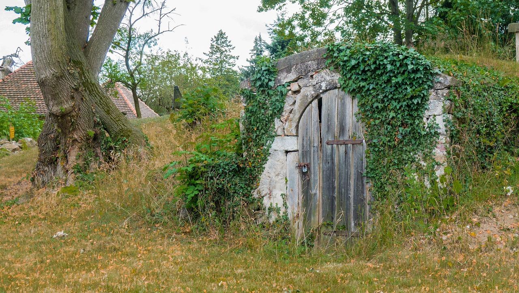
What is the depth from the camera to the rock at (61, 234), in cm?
597.7
